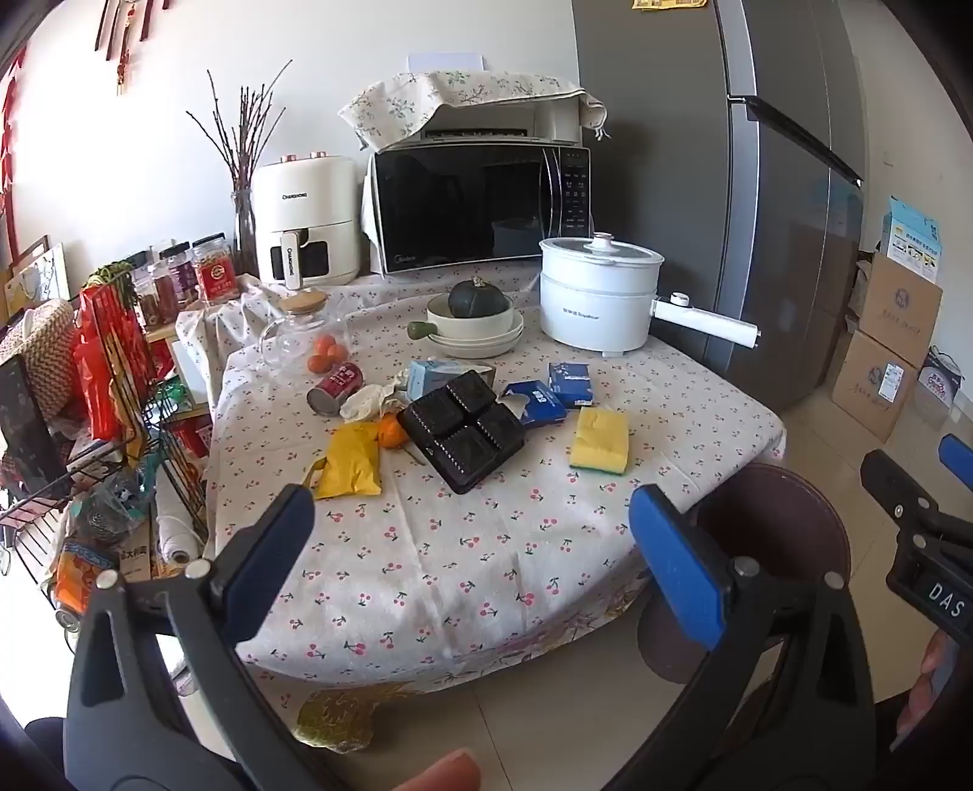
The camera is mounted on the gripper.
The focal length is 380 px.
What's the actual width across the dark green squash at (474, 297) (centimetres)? about 9.4 cm
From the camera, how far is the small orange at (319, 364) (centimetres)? about 59.8 cm
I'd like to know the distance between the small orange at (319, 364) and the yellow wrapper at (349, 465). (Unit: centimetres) about 26.7 cm
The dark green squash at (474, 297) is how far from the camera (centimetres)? about 61.3 cm
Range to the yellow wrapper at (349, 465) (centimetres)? about 39.4 cm
